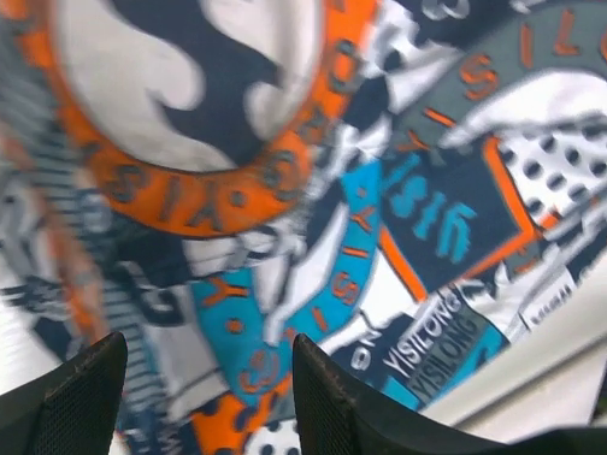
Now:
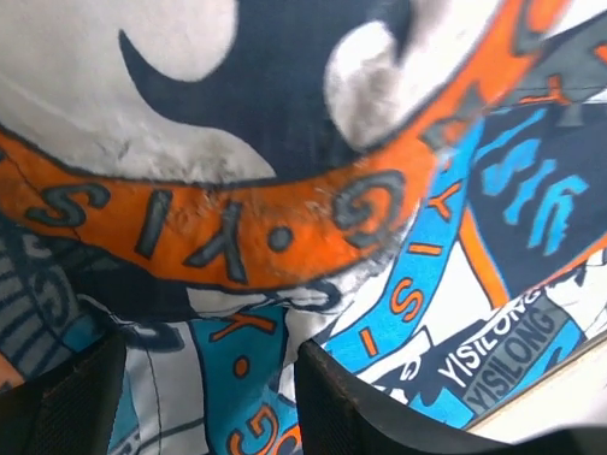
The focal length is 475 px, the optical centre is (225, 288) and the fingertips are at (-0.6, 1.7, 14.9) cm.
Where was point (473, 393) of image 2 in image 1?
[416, 382]
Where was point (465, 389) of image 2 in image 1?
[409, 379]
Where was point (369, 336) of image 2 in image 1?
[319, 313]
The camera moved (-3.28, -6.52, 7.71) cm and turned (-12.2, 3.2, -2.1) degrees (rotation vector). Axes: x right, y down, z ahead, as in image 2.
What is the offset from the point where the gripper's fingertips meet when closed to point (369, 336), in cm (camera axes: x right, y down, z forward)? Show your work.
Same point in image 1: (319, 313)
Lens distortion: small
Without the rotation = (319, 313) rotated by (12.2, -3.2, 2.1) degrees = (293, 214)
Disparity in y = 214 - 336 = -122 px
Pixels from centre = 214 - 288 = -74 px
Depth = (focal length * move down - pixels from centre * move ahead) / disparity = (475 * (-6.52) - (-74) * 7.71) / (-122) = (-3097 - (-570.54)) / (-122) = -2526.46 / (-122) = 20.7 cm
Right of the camera = (x - centre x) * depth / focal length = (369 - 225) * 20.7 / 475 = 6.3 cm
Down from the camera = (y - centre y) * depth / focal length = (336 - 288) * 20.7 / 475 = 2.1 cm
Offset = (right, down, depth) - fingertips = (6.3, 2.1, 20.7) - (-0.6, 1.7, 14.9) = (6.9, 0.4, 5.8) cm
Between the fingers? no
